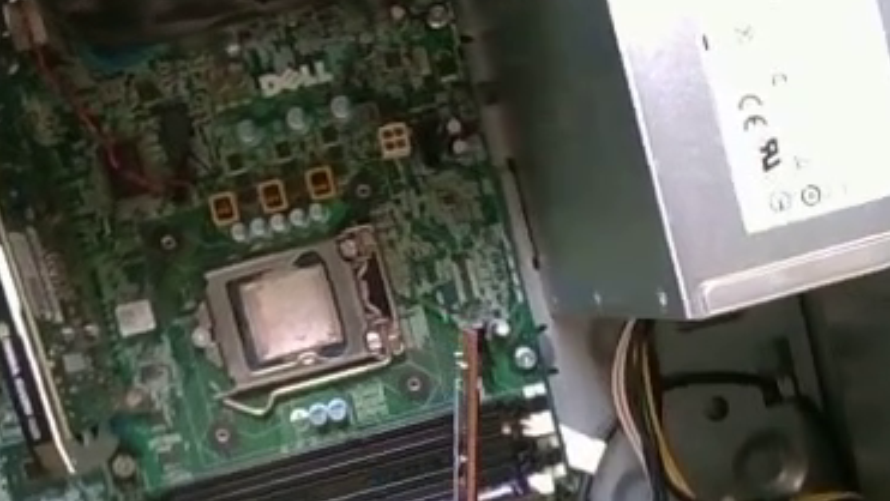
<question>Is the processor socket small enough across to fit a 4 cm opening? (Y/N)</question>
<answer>N</answer>
